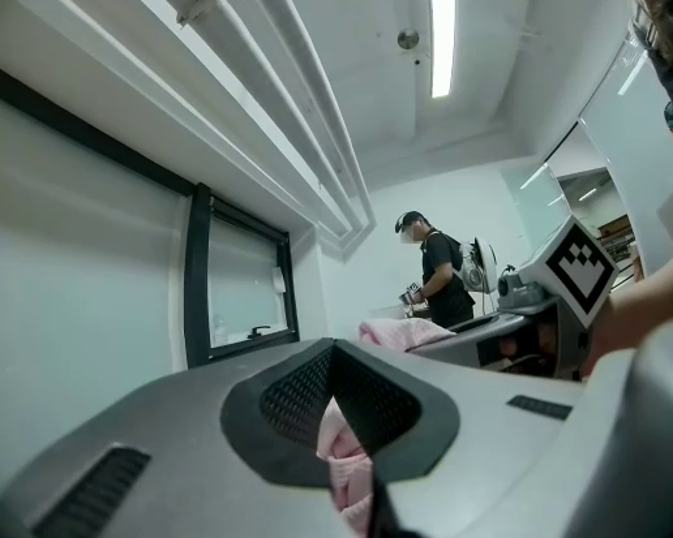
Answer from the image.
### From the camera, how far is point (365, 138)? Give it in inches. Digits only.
103.0

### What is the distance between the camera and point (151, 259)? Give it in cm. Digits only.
66.2

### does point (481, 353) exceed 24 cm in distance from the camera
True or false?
false

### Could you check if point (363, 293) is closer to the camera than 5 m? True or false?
true

